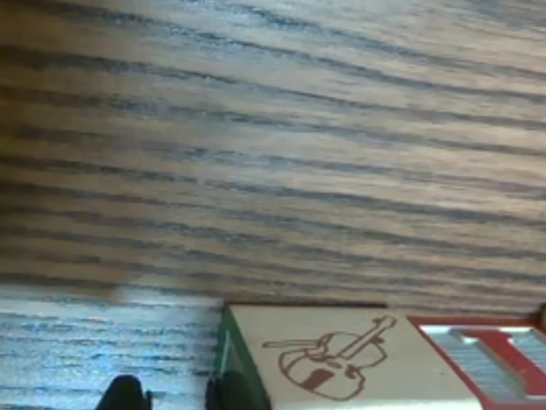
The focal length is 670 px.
how far is the surface at x=211, y=92 from the surface at x=377, y=63 in real life
Answer: About 2.7 cm
For this image, determine the depth of the surface at x=377, y=63.
Answer: About 10.9 cm
Checking: how far is the surface at x=211, y=92 from my camera right now?
Answer: About 10.3 cm
the surface at x=489, y=222 or the surface at x=211, y=81 nearer to camera
Answer: The surface at x=211, y=81
